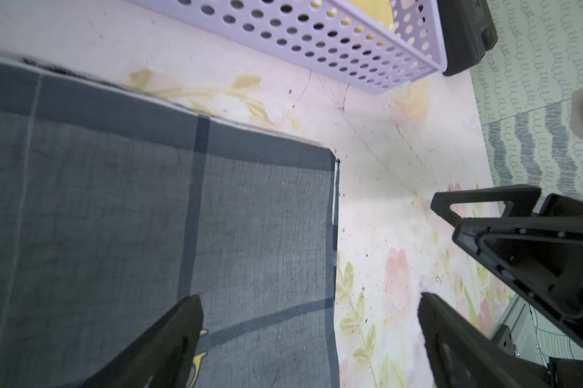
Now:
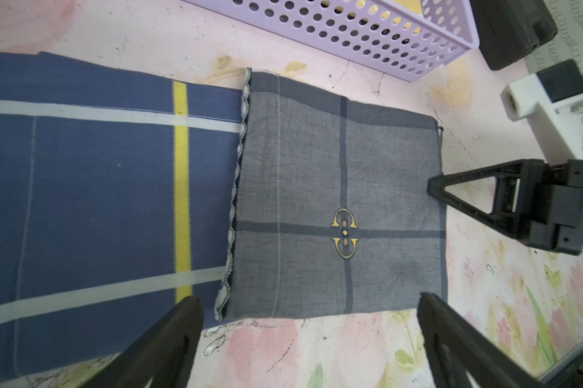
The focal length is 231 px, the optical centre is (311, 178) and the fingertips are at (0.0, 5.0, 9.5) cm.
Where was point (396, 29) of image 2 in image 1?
[369, 46]
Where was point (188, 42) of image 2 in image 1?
[74, 48]
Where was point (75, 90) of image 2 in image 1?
out of view
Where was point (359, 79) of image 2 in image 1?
[323, 94]
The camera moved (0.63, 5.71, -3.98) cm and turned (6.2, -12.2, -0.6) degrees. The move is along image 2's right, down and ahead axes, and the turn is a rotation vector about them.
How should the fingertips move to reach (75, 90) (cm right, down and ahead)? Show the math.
Match in image 1: out of view, so can't triangulate
Depth by eye ~ 15.3 cm
Right of the camera ~ -15.7 cm
Down from the camera ~ -5.4 cm
From the fingertips = (right, down, depth) - fingertips = (-15.7, -5.4, 15.3) - (0.0, 5.0, 9.5) = (-15.7, -10.4, 5.8) cm
Would the fingertips close on that exact spot? no
